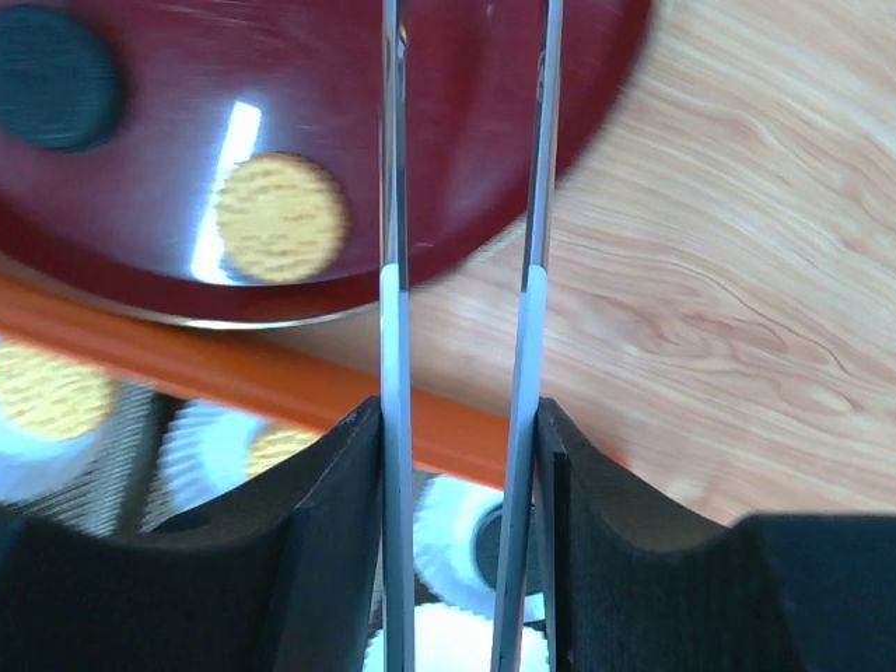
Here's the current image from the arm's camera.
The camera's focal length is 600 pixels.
Which side edge of the image, right or left, would the golden cookie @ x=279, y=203 reach first if pushed sideways along the shortest route out?

left

Would you disagree or agree that, from the camera's view, the golden cookie is not on the gripper's left?

disagree

